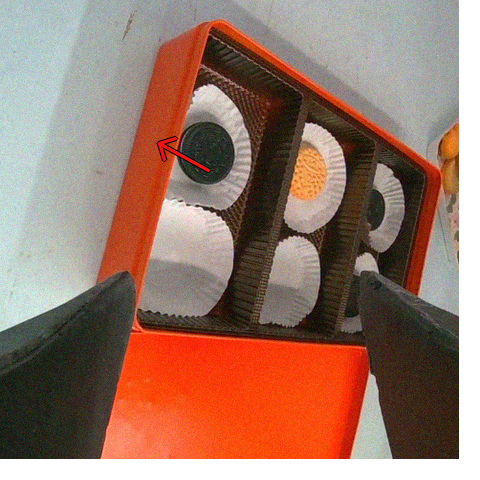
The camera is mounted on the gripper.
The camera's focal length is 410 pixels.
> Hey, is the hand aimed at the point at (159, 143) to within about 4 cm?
no
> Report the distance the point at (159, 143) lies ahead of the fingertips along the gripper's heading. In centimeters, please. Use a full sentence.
In the gripper's forward direction, the gap from the tips to the point at (159, 143) measures 12.1 cm.
